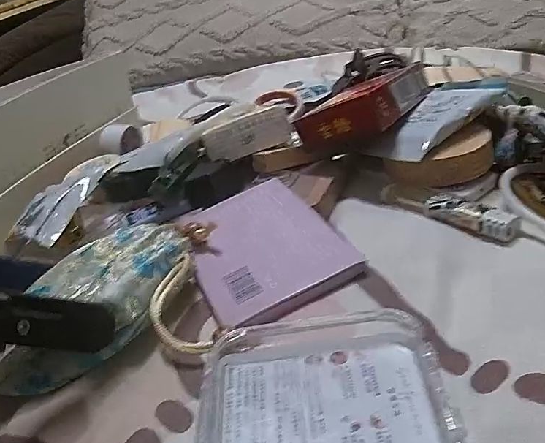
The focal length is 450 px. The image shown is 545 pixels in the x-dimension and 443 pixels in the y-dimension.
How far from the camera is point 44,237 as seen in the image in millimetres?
257

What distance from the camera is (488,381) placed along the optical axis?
12.2 centimetres

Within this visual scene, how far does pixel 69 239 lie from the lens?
0.868ft

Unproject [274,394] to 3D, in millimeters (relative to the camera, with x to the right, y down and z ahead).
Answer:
(0, 55, 137)

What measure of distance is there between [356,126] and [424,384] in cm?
15.3

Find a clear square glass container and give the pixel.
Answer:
(326,418)

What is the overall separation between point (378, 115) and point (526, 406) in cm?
16.6

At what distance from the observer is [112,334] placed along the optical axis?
159 millimetres

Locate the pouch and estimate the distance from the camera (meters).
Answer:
(99,272), 0.183 meters

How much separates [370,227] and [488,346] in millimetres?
95

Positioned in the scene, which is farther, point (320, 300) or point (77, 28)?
point (77, 28)

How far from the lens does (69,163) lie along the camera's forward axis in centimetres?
40.4

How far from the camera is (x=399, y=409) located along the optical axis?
12.0 centimetres

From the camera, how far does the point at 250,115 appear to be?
0.27m

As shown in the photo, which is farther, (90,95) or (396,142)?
(90,95)

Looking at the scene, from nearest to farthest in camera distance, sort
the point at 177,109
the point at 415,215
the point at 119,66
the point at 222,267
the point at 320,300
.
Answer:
the point at 320,300, the point at 222,267, the point at 415,215, the point at 119,66, the point at 177,109

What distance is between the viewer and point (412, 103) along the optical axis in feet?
0.86

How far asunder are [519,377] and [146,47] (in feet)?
2.87

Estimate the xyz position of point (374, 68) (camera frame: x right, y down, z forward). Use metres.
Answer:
(0.074, -0.120, 0.326)
